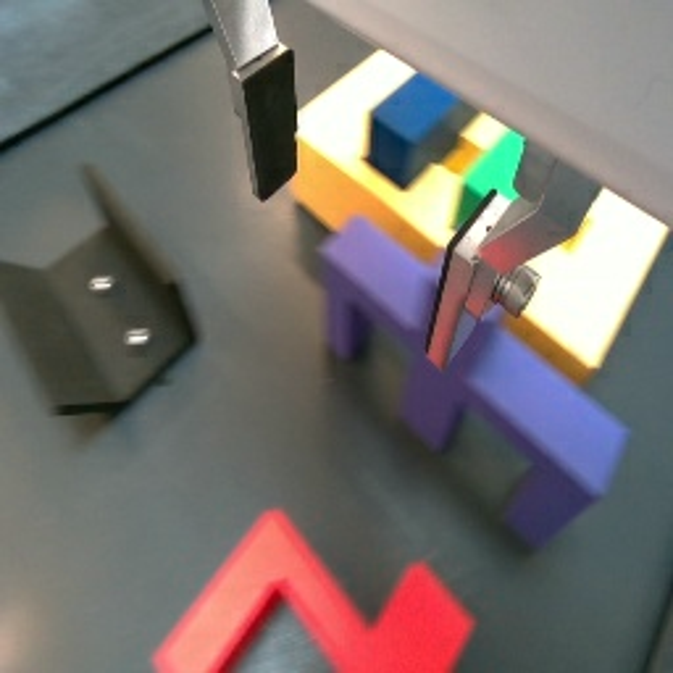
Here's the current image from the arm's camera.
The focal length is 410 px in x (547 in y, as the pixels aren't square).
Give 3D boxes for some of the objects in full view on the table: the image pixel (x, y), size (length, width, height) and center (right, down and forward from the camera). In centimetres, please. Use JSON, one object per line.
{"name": "purple E-shaped block", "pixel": [571, 445], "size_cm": [15.4, 3.3, 8.3], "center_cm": [6.0, 1.4, 22.3]}

